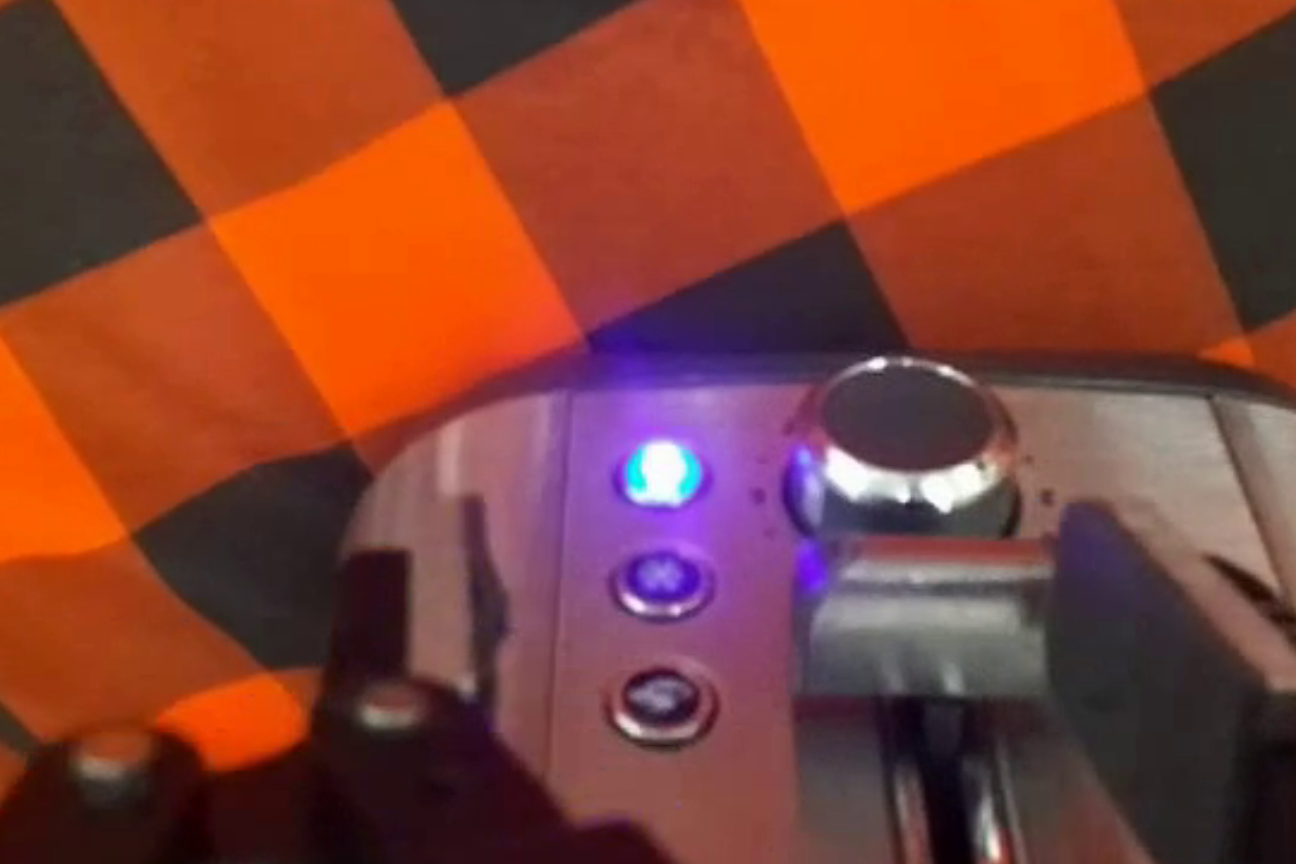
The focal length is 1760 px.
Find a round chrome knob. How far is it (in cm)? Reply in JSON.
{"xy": [909, 446], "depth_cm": 19.6}
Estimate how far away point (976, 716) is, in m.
0.183
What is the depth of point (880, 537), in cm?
18.2
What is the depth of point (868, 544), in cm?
18.1
